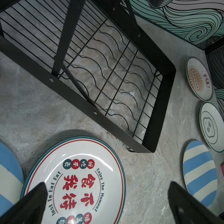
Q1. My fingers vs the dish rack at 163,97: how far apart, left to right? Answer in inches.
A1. 6.6 in right

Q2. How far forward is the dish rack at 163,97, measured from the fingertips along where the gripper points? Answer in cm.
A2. 28.3 cm

